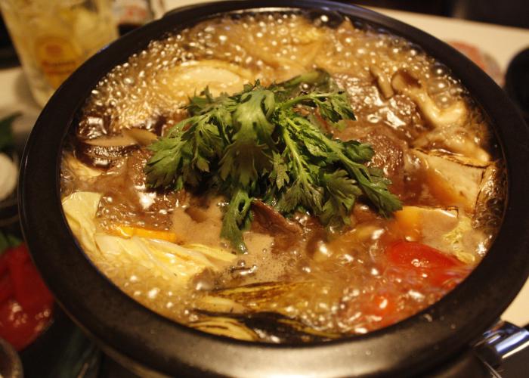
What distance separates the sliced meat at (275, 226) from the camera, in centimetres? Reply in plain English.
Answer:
The sliced meat at (275, 226) sits 40.7 cm from the camera.
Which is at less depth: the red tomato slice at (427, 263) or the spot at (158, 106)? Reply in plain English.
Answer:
Looking at the red tomato slice at (427, 263) and the spot at (158, 106), what sits nearer the lens is the red tomato slice at (427, 263).
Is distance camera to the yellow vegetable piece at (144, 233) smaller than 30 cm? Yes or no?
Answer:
no
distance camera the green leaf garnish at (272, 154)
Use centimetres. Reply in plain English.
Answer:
In camera coordinates, the green leaf garnish at (272, 154) has a depth of 40.4 cm.
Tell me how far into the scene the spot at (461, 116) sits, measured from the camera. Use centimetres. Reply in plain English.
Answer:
The range from the camera to the spot at (461, 116) is 45.6 cm.
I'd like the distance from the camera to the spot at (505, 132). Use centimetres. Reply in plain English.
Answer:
In this image, the depth of the spot at (505, 132) is roughly 42.8 cm.
